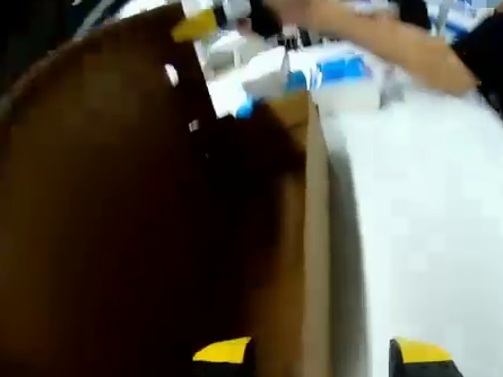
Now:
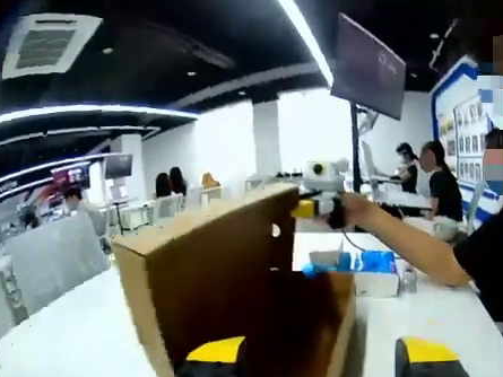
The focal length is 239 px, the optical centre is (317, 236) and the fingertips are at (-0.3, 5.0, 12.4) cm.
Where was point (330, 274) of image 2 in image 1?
[274, 106]
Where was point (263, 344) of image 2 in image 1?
[207, 240]
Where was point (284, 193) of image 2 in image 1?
[153, 14]
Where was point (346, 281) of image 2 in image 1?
[300, 108]
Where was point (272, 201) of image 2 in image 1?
[140, 31]
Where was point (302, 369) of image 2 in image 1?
[270, 254]
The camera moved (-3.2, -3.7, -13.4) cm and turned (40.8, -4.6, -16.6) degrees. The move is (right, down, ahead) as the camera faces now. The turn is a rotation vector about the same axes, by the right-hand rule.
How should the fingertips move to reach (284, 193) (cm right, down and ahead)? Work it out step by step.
Match in image 1: (153, 14)
Lens distortion: too large to triangulate
Depth ≈ 33.1 cm
Right of the camera ≈ -4.8 cm
Down from the camera ≈ -6.1 cm
From the fingertips = (right, down, depth) - fingertips = (-4.8, -6.1, 33.1) - (-0.3, 5.0, 12.4) = (-4.5, -11.1, 20.7) cm
Between the fingers? no
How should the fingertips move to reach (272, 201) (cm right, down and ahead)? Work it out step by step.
Match in image 1: (140, 31)
Lens distortion: too large to triangulate
Depth ≈ 30.1 cm
Right of the camera ≈ -5.8 cm
Down from the camera ≈ -4.5 cm
From the fingertips = (right, down, depth) - fingertips = (-5.8, -4.5, 30.1) - (-0.3, 5.0, 12.4) = (-5.5, -9.5, 17.7) cm
Between the fingers? no
